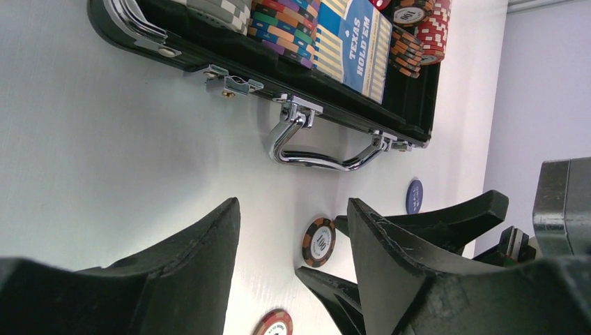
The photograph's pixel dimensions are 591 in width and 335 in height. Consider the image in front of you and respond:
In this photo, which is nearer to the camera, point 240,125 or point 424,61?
point 240,125

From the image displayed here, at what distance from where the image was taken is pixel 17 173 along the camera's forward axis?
0.344ft

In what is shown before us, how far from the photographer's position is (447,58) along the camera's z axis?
434mm

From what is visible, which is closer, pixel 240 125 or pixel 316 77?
pixel 316 77

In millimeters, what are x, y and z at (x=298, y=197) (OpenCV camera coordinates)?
(1, 21, 219)

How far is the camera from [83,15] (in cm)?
11.4

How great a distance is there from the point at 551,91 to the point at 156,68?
0.88m

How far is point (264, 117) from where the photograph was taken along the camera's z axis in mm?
187

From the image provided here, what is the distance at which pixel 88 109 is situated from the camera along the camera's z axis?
0.12 meters

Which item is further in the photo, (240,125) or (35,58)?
(240,125)

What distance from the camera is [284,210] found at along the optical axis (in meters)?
0.21

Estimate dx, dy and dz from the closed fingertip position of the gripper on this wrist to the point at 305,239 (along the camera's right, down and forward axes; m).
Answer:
(0.008, 0.036, 0.080)

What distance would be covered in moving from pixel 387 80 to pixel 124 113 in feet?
0.66

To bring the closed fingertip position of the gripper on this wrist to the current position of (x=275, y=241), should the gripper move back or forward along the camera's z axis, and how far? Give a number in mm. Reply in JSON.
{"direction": "forward", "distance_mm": 57}

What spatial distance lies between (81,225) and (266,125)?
0.358 ft

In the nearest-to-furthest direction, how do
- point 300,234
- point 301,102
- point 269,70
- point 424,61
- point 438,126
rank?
point 269,70 < point 301,102 < point 300,234 < point 424,61 < point 438,126

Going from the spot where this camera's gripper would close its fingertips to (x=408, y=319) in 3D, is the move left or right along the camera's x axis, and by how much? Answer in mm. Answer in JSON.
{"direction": "right", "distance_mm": 27}

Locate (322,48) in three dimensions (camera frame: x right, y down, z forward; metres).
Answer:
(0.015, -0.071, 0.177)

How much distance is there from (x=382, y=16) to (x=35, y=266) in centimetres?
24.8

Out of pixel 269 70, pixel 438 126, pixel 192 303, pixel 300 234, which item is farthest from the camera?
pixel 438 126

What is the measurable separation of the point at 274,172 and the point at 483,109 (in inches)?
24.64

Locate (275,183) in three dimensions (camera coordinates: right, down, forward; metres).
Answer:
(-0.014, 0.010, 0.201)

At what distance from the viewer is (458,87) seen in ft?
1.62

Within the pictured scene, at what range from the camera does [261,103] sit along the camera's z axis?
0.604ft

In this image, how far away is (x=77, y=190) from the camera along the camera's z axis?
118 millimetres

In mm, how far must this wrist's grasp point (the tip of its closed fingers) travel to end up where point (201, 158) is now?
55
